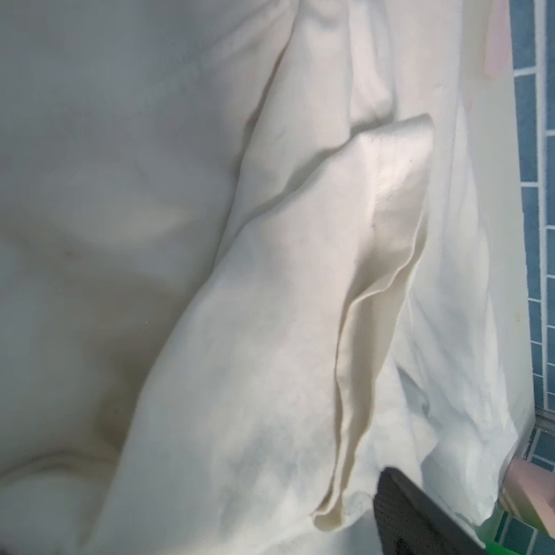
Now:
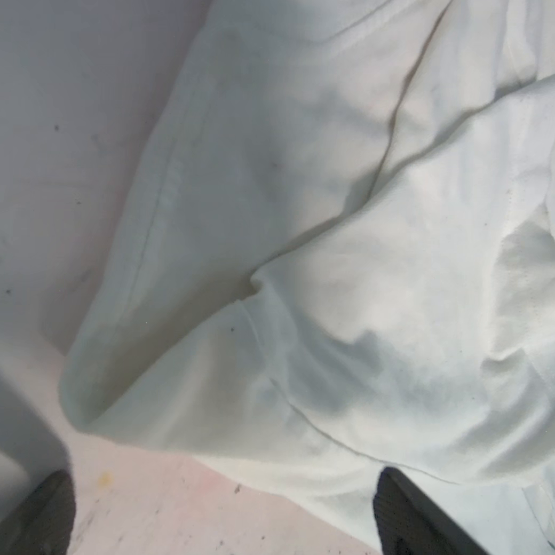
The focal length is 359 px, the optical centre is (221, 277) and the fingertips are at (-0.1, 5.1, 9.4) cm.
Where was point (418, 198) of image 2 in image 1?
[269, 252]
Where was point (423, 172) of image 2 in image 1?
[276, 223]
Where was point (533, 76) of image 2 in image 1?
[391, 111]
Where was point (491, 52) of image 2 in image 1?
[340, 92]
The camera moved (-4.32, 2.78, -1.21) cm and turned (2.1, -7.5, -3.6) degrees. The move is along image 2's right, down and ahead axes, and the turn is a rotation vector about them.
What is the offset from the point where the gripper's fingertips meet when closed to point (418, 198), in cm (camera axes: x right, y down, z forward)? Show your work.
In image 1: (269, 252)
Lens distortion: small
With the camera's turn undone = (269, 252) rotated by (-2.1, 7.5, 3.6) degrees = (319, 269)
Parallax in x = 319 - 418 = -99 px
Pixels from centre = 319 - 221 = 98 px
Depth = (focal length * move right - pixels from centre * move ahead) / parallax = (359 * (-4.32) - 98 * (-1.21)) / (-99) = (-1550.88 - (-118.58)) / (-99) = -1432.3 / (-99) = 14.5 cm
Right of the camera ~ 8.1 cm
Down from the camera ~ -3.0 cm
From the fingertips = (right, down, depth) - fingertips = (8.1, -3.0, 14.5) - (-0.1, 5.1, 9.4) = (8.2, -8.1, 5.1) cm
Between the fingers? no
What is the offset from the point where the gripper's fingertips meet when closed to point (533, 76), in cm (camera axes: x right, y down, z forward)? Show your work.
In image 1: (391, 111)
Lens distortion: small
With the camera's turn undone = (391, 111) rotated by (-2.1, 7.5, 3.6) degrees = (460, 128)
Parallax in x = 460 - 533 = -73 px
Pixels from centre = 460 - 221 = 239 px
Depth = (focal length * move right - pixels from centre * move ahead) / parallax = (359 * (-4.32) - 239 * (-1.21)) / (-73) = (-1550.88 - (-289.19)) / (-73) = -1261.69 / (-73) = 17.3 cm
Right of the camera ~ 15.1 cm
Down from the camera ~ -9.1 cm
From the fingertips = (right, down, depth) - fingertips = (15.1, -9.1, 17.3) - (-0.1, 5.1, 9.4) = (15.2, -14.2, 7.9) cm
Between the fingers? no
